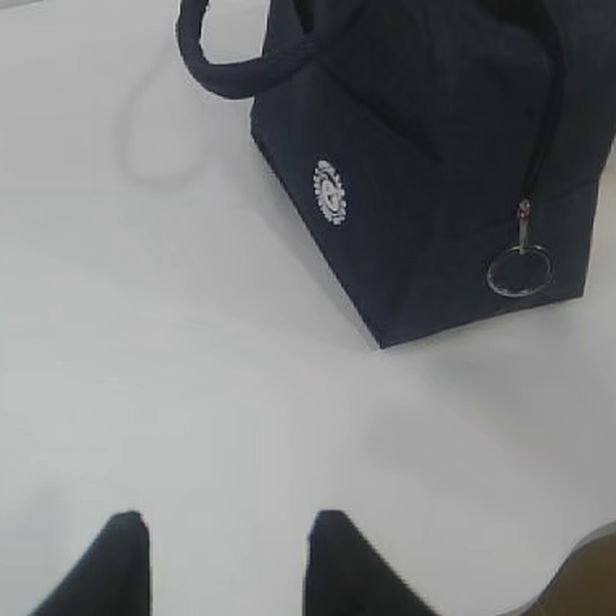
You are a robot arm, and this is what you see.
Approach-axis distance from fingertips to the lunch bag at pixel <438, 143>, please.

Roughly 248mm.

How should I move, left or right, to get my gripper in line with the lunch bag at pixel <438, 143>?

Right, as far as I can tell.

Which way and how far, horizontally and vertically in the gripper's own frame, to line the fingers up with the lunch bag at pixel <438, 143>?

It's 93mm to the right and 37mm up.

